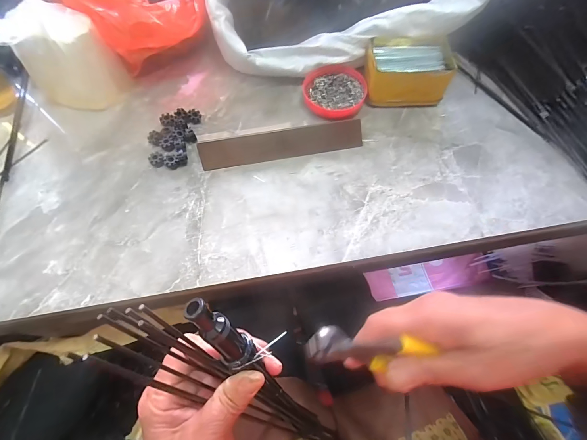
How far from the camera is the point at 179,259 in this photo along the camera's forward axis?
35.4 centimetres

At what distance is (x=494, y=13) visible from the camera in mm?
473

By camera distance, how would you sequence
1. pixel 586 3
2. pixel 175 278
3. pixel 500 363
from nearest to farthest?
1. pixel 500 363
2. pixel 175 278
3. pixel 586 3

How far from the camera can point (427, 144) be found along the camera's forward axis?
42.0 centimetres

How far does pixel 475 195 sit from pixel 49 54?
575 millimetres

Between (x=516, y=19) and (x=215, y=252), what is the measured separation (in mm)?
544

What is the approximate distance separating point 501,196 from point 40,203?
58.6 cm

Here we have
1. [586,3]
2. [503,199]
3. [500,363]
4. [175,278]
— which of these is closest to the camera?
[500,363]

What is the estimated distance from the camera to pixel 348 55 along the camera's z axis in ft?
1.432

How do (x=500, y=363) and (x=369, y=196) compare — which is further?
(x=369, y=196)

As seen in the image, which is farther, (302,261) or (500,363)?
(302,261)

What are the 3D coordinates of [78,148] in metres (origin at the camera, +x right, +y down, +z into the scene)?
(-0.298, -0.099, 0.421)

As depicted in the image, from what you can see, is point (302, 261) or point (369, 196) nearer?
point (302, 261)

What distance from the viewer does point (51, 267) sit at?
352 mm

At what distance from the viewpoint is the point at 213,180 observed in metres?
0.400

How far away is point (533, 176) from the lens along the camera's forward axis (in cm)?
39.4

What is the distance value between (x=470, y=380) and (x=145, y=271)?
323mm

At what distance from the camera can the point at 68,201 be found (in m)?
0.390

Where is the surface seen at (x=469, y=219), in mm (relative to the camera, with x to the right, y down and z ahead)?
(213, -1, 369)

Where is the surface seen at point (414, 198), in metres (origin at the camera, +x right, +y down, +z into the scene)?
(0.152, -0.027, 0.381)

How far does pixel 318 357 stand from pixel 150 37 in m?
0.464

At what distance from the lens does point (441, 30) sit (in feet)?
1.357

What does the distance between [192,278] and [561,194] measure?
46.3 cm
